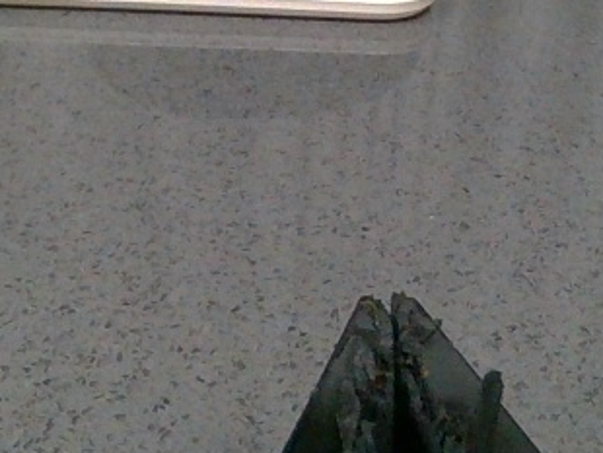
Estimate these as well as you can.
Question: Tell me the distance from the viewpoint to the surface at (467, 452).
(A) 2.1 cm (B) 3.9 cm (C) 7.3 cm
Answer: C

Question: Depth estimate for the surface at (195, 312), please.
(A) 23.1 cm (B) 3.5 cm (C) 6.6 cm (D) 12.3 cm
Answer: A

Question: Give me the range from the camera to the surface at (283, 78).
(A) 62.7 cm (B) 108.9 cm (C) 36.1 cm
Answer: C

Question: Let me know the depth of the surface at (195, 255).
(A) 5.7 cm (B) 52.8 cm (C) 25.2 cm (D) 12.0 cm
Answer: C

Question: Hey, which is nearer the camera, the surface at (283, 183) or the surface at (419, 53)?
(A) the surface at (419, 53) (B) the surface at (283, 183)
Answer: B

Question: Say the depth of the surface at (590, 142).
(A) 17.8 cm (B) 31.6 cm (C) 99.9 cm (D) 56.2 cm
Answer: B

